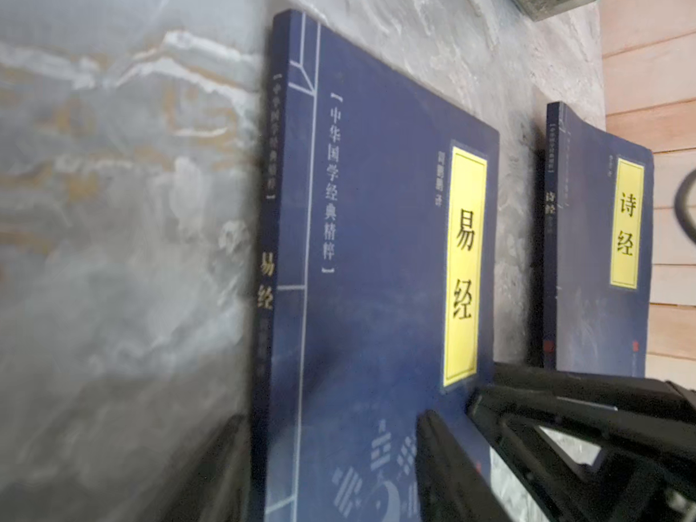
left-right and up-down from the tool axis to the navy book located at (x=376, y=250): Right 13 millimetres and up 24 millimetres.
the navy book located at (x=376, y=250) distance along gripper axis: 40 millimetres.
